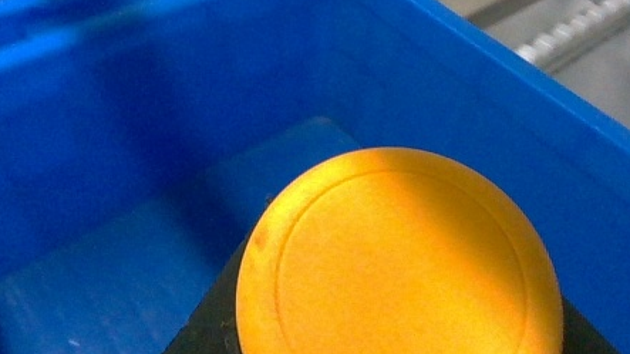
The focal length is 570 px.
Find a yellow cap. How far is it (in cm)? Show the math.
Pixel: (398, 300)
Edge pixels: (238, 286), (556, 286)
Size in pixels = 556 − 238 = 318 px
True size ≈ 3.8 cm
Distance from the camera = focal length × true size / size in pixels = 570 × 3.8 / 318 = 6.8 cm
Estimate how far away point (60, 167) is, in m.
0.347
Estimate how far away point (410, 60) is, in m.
0.374
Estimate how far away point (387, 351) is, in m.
0.062
